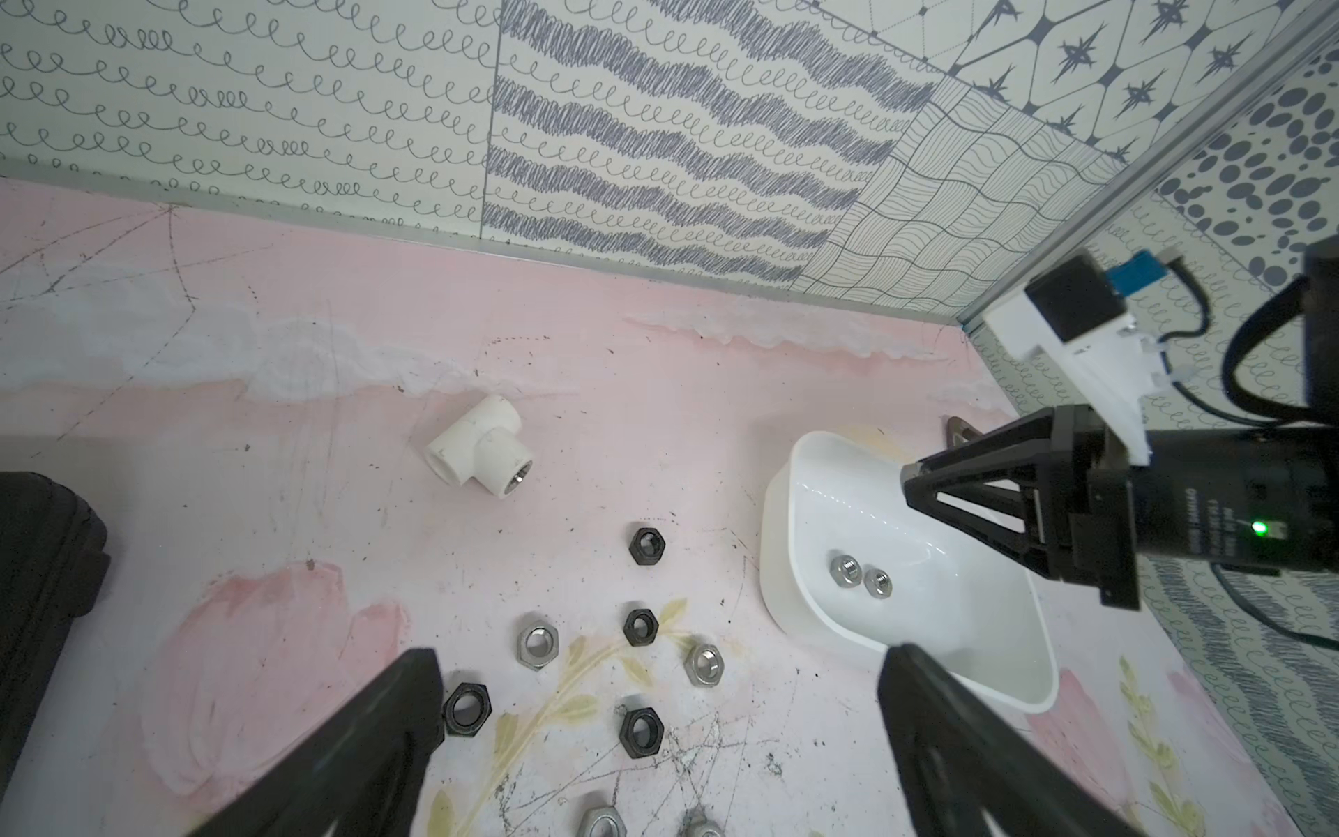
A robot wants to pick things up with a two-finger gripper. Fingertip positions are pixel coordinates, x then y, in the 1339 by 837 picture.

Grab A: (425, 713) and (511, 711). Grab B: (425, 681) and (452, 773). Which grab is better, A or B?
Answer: A

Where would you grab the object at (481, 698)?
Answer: [[430, 711], [508, 709]]

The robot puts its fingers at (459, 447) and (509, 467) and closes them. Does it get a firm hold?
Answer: No

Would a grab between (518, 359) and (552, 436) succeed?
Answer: No

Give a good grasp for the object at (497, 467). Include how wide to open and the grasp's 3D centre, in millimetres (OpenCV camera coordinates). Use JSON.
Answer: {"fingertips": [[411, 451], [543, 466]], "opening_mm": 89, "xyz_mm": [-130, 34, 337]}

